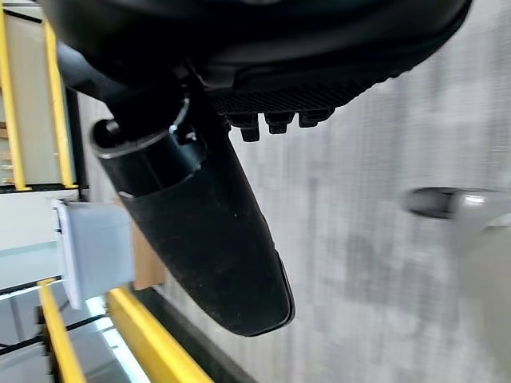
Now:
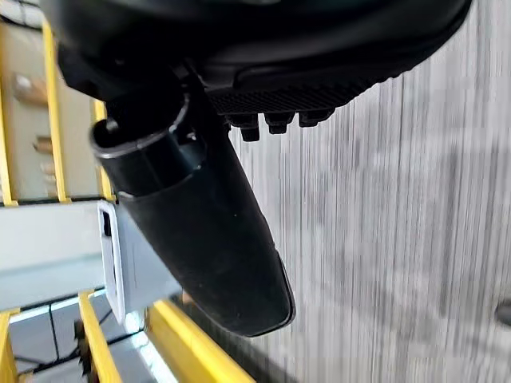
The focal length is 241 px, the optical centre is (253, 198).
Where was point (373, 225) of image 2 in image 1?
[275, 224]
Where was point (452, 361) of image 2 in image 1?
[317, 324]
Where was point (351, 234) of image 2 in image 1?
hidden
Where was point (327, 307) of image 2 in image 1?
hidden
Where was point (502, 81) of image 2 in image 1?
[348, 125]
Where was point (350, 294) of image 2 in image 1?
hidden
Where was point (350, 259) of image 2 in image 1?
hidden
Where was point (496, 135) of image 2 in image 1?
[342, 164]
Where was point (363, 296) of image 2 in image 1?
hidden
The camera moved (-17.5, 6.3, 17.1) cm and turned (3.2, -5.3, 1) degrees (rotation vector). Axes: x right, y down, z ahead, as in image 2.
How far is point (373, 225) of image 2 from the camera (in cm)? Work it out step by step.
Same point in image 1: (275, 224)
Lens distortion: small
Without the rotation = (275, 224) rotated by (-3.2, 5.3, -1) degrees = (299, 238)
Parallax in x = 299 - 373 = -74 px
Pixels from centre = 299 - 253 = 46 px
Depth = (focal length * move right - pixels from centre * move ahead) / parallax = (241 * (-17.5) - 46 * 17.1) / (-74) = (-4217.5 - 786.6) / (-74) = -5004.1 / (-74) = 67.6 cm
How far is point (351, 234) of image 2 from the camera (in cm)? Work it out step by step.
Same point in image 1: hidden, so can't triangulate
Estimated depth: about 72.5 cm
